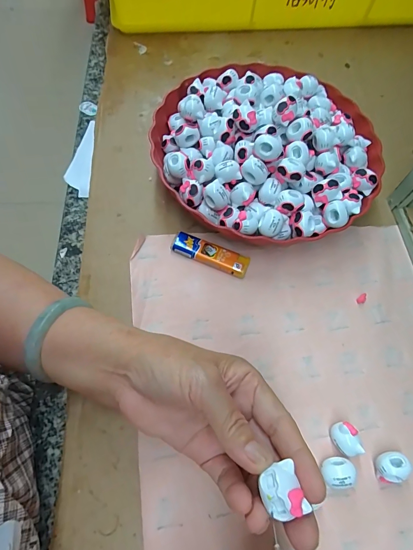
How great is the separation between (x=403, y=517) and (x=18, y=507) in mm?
277

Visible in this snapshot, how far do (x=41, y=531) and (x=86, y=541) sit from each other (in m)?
0.036

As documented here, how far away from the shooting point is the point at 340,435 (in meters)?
0.263

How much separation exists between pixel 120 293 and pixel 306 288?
185mm

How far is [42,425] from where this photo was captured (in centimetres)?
27.2

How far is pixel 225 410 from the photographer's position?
0.614 ft

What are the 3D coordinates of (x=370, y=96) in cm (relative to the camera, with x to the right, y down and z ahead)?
(23.7, -25.9, 47.4)

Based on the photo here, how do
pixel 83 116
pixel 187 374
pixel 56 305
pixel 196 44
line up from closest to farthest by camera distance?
pixel 187 374, pixel 56 305, pixel 83 116, pixel 196 44

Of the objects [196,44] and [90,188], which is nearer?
[90,188]

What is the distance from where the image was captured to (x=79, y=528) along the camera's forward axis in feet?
0.788

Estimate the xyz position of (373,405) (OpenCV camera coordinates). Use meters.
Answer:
(0.148, 0.116, 0.290)

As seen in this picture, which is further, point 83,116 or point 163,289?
point 83,116

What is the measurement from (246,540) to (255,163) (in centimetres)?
30.8

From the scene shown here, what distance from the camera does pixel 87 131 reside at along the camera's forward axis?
40.3cm

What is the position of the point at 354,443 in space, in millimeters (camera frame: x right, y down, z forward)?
(117, 133, 258)

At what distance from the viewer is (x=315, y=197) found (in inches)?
12.24

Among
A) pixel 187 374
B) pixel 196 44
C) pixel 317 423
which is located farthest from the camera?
pixel 196 44

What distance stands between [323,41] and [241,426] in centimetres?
57.5

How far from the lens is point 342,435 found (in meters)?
0.262

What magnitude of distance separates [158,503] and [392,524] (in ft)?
0.597

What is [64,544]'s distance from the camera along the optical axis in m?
0.235

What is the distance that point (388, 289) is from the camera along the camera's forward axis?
0.336 m

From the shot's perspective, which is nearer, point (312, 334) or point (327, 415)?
point (327, 415)
